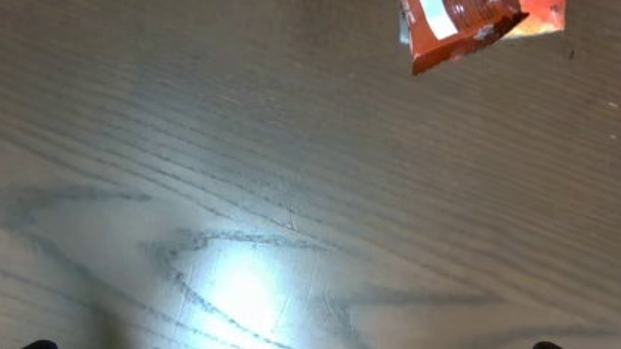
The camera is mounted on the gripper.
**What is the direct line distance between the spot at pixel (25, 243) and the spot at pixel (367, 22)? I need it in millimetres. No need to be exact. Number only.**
233

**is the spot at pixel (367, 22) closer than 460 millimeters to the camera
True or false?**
true

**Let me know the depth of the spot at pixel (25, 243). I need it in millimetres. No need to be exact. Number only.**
276

